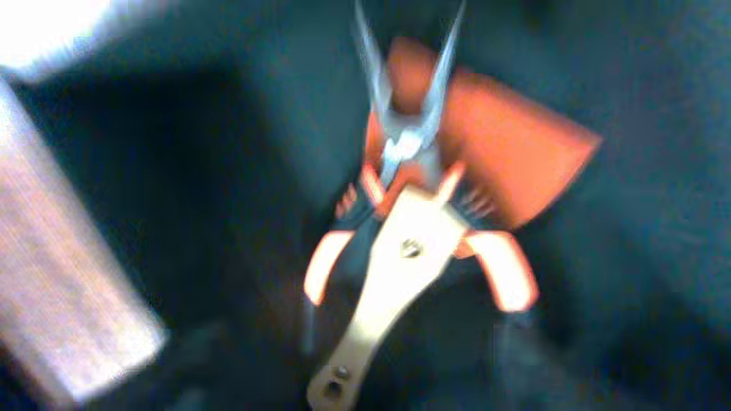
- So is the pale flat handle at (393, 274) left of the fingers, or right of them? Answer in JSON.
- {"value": "right"}
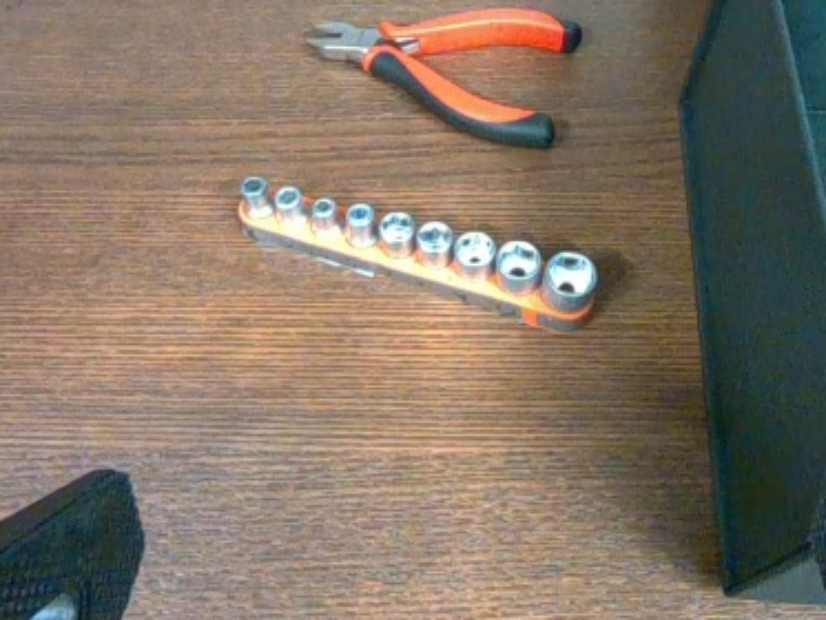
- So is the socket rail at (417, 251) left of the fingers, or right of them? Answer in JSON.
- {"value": "left"}
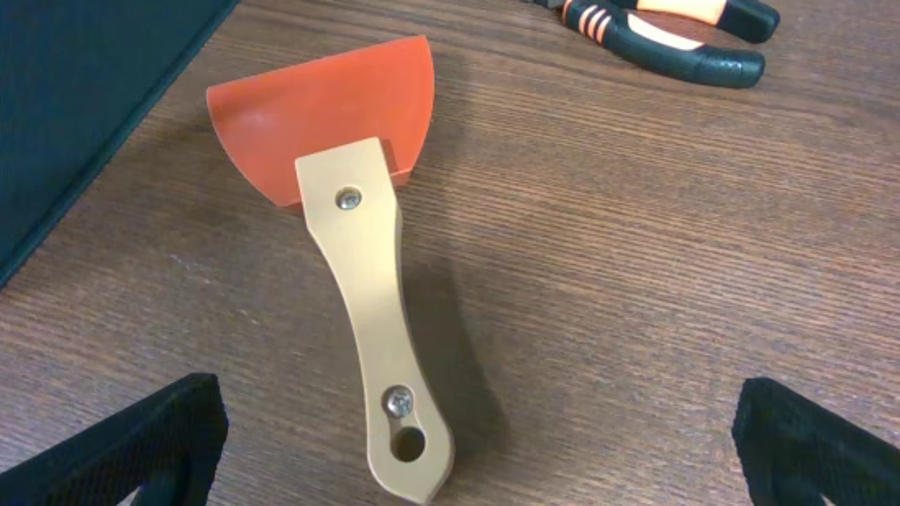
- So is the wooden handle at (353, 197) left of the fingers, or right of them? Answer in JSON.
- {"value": "left"}
